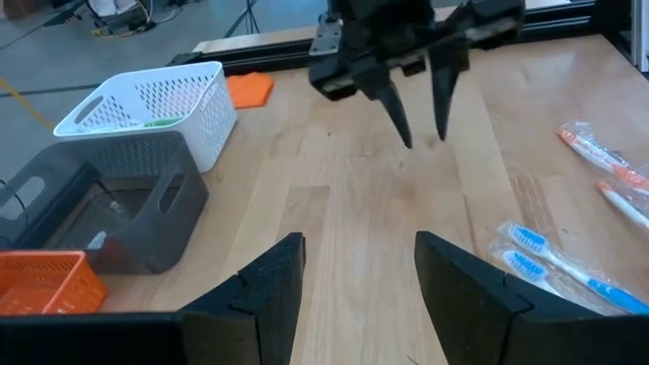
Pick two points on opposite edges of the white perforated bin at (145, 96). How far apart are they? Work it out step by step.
Physical size: about 20.7 cm
Edges: (96, 89), (233, 122)
Size in pixels = sqrt((233 - 96)^2 + (122 - 89)^2) = 141 px
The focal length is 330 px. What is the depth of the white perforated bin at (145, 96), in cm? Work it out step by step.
Distance from the camera = focal length * physical size / size in pixels = 330 * 20.7 / 141 = 48.4 cm
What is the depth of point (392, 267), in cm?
29.0
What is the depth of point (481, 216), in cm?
30.8
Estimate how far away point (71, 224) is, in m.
0.41
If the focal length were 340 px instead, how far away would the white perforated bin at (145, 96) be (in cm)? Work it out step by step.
Distance from the camera = focal length * physical size / size in pixels = 340 * 20.7 / 141 = 49.9 cm
